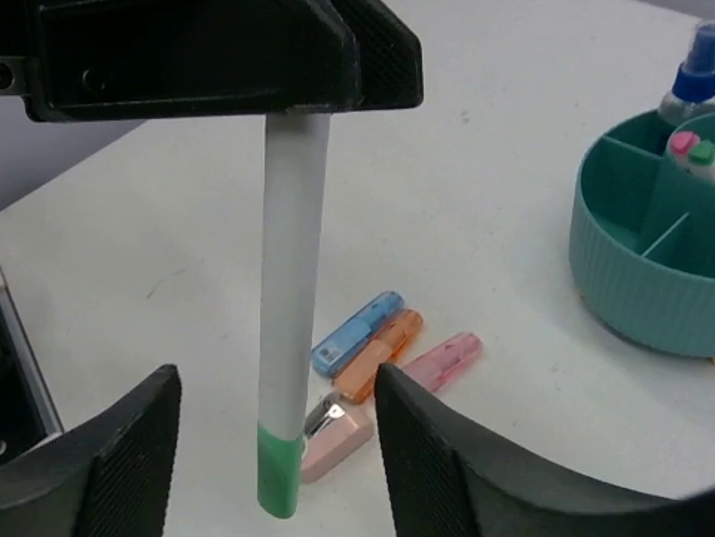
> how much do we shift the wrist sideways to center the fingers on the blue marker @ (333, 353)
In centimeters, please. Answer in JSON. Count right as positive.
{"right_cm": 3.7}
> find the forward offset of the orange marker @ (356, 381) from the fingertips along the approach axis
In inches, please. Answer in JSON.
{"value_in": 5.2}
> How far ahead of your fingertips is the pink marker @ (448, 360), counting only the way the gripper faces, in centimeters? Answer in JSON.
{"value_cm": 13.9}
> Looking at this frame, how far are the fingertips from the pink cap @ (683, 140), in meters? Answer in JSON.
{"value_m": 0.274}
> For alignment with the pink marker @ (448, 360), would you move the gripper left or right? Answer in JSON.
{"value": "right"}
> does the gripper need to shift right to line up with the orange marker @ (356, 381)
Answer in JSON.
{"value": true}
